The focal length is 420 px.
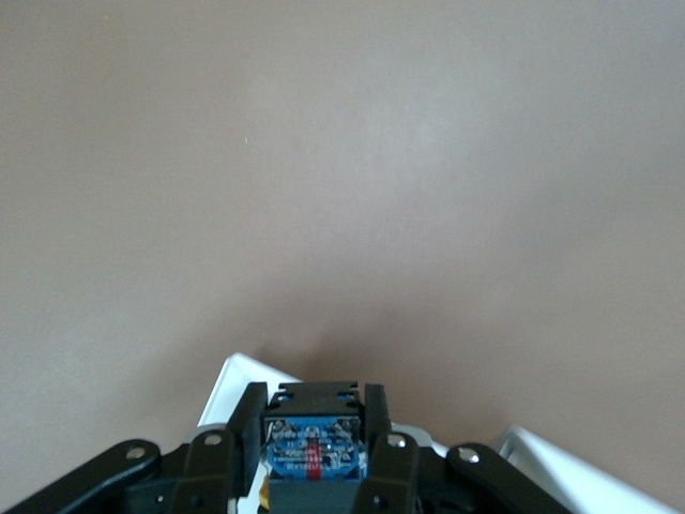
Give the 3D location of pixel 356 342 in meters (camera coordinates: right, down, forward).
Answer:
(0.010, 0.071, 0.353)

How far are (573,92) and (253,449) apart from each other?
35.4cm

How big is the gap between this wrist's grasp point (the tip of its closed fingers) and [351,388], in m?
0.017

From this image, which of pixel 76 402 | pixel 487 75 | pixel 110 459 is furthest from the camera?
pixel 76 402

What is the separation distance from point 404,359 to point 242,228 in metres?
0.176

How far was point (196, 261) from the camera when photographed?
353 mm

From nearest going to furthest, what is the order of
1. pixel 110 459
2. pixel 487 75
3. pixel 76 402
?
pixel 110 459 < pixel 487 75 < pixel 76 402

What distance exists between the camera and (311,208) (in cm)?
34.8

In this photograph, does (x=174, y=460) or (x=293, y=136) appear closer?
(x=174, y=460)

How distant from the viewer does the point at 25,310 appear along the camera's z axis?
1.179 ft

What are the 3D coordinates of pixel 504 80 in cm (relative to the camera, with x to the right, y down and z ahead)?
(13.0, -14.5, 33.6)

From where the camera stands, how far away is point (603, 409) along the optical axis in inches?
13.75

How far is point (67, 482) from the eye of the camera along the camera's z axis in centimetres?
10.0

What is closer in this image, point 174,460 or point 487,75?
point 174,460

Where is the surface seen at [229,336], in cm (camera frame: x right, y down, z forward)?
(-9.9, 6.7, 35.6)

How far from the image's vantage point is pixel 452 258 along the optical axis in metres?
0.346

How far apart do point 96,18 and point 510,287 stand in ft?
1.356

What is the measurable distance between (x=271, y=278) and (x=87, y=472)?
0.253 m

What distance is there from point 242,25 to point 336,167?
142mm

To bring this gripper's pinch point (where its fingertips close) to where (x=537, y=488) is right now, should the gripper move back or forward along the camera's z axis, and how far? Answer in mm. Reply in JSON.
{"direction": "back", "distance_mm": 68}

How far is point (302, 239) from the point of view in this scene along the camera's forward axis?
350 millimetres

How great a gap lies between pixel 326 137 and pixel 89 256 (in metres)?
0.229

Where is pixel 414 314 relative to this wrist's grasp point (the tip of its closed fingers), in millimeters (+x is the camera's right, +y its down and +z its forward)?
(69, -13, 186)

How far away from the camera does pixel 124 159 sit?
1.149ft

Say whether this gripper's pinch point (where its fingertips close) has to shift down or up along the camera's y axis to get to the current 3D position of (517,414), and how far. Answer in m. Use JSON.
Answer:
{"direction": "down", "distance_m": 0.074}

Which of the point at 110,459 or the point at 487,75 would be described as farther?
the point at 487,75

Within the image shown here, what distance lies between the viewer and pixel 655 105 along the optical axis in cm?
33.3
